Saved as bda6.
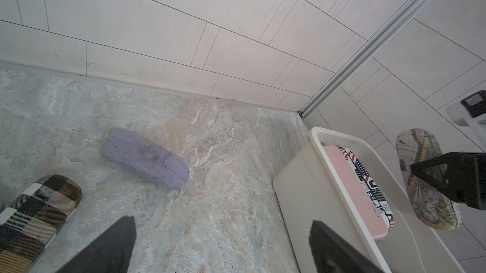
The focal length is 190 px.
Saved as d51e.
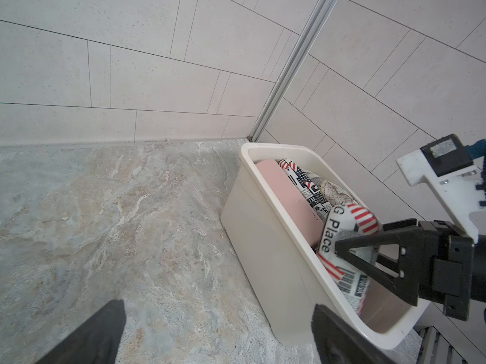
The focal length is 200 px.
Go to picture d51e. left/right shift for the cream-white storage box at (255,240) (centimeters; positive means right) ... +6
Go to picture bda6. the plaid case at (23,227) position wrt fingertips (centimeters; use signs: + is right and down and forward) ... (-23, +12, +8)
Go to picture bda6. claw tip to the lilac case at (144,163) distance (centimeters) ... 28
